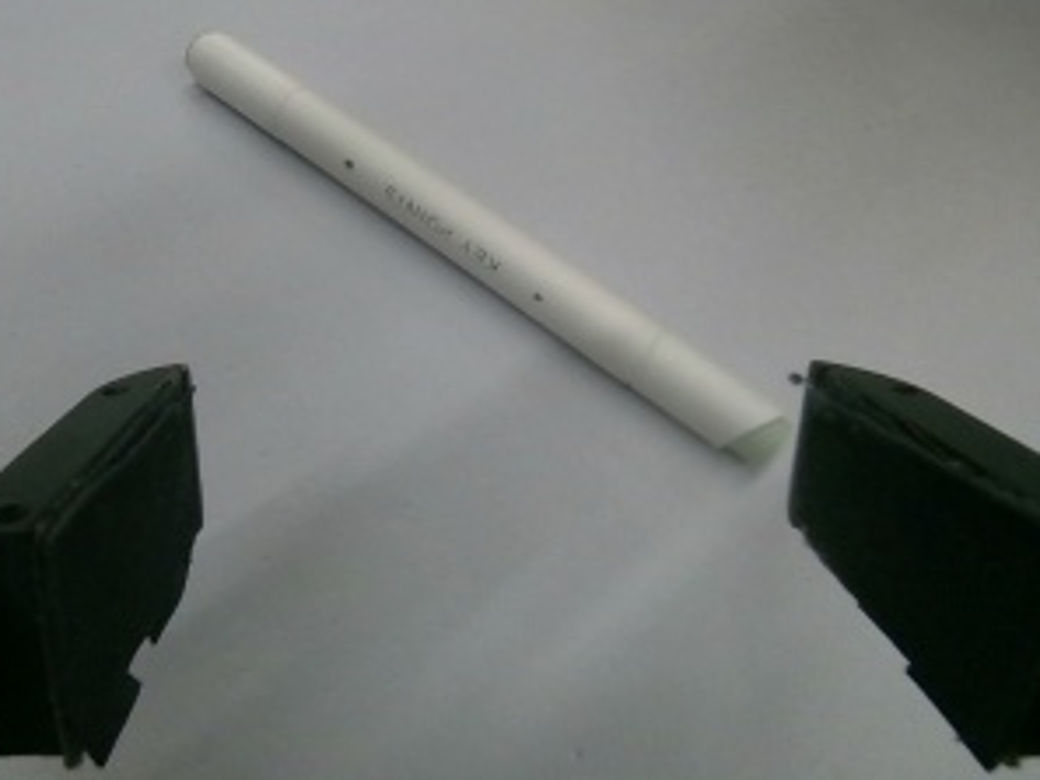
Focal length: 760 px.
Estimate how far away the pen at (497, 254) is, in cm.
15.5
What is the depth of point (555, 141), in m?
0.178
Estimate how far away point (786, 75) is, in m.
0.198
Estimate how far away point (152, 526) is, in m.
0.081
